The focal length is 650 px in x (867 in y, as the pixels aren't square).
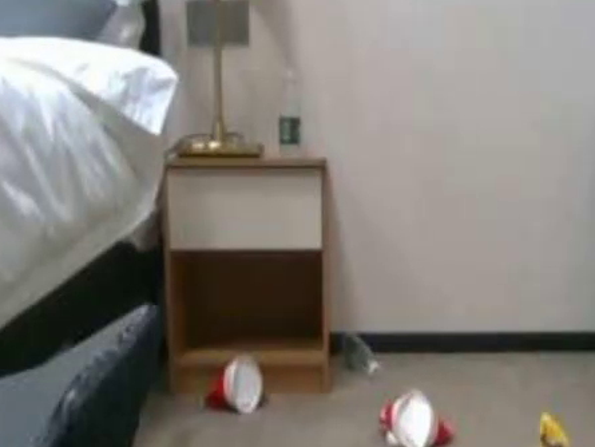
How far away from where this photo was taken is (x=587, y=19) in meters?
1.703

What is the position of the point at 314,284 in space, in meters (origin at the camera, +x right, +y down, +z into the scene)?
(0.049, 0.123, 1.717)

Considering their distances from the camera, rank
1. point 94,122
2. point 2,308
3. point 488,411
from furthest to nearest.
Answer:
point 488,411, point 94,122, point 2,308

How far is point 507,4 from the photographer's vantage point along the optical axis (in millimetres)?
1712

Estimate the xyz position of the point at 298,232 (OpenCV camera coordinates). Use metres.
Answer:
(0.007, 0.018, 1.491)

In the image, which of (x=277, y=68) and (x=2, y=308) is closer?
(x=2, y=308)

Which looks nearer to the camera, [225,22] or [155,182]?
[155,182]

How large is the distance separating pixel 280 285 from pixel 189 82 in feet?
1.515

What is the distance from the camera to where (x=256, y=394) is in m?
1.436

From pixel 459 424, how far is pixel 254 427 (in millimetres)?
431

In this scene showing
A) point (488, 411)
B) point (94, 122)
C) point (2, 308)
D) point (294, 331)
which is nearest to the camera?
point (2, 308)

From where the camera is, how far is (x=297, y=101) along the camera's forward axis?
168.0 centimetres

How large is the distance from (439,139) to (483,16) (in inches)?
10.19

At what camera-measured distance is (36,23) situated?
1.423m

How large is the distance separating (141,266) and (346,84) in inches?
25.07

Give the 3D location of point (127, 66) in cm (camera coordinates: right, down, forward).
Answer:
(-30.6, -21.1, 125.3)

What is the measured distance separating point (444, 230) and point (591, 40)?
0.530 metres

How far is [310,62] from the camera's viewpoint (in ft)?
5.750

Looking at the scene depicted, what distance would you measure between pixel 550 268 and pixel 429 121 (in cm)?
45.6

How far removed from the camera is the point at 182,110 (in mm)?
1777

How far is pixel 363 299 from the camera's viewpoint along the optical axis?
70.88 inches

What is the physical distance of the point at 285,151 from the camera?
5.436 ft

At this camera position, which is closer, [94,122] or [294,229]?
[94,122]
